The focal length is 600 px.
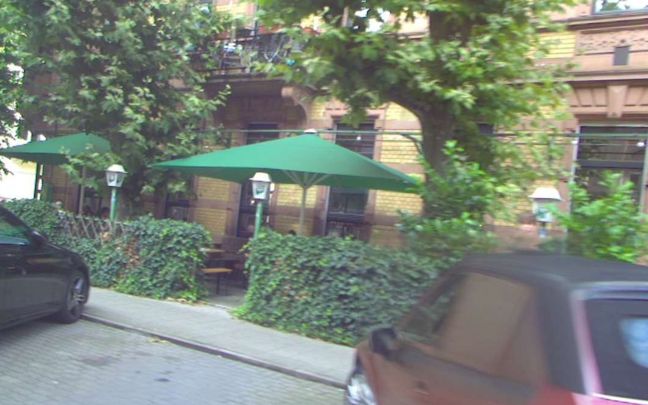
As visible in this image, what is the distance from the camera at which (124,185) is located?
11.4m

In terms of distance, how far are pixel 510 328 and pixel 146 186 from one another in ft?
30.7

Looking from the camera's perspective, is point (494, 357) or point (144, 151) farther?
point (144, 151)

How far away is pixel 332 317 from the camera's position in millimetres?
7796

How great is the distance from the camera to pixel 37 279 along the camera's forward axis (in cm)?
619

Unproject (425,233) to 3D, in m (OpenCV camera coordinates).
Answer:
(1.19, 0.36, 7.22)

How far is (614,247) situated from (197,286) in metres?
6.06

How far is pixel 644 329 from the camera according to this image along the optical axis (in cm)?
224

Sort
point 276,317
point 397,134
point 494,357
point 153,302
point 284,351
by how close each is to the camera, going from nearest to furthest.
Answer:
point 494,357 → point 284,351 → point 276,317 → point 153,302 → point 397,134

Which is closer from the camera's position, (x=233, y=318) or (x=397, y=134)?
(x=233, y=318)

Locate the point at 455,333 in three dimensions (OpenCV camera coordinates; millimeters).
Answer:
(651, 632, 3012)

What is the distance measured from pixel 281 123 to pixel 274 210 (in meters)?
1.88

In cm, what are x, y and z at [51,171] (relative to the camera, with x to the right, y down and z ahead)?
(-803, -90, 1729)

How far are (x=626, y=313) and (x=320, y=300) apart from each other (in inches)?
236

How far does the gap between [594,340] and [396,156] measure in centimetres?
1007

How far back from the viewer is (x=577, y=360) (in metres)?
2.25

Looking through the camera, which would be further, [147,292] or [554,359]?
[147,292]

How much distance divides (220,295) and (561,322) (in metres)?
8.90

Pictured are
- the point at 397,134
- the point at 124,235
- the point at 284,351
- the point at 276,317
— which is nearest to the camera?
the point at 284,351

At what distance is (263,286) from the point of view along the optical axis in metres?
8.61

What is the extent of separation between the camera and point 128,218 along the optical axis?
38.7ft

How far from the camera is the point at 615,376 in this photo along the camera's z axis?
7.05 feet

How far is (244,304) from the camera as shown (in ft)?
32.7
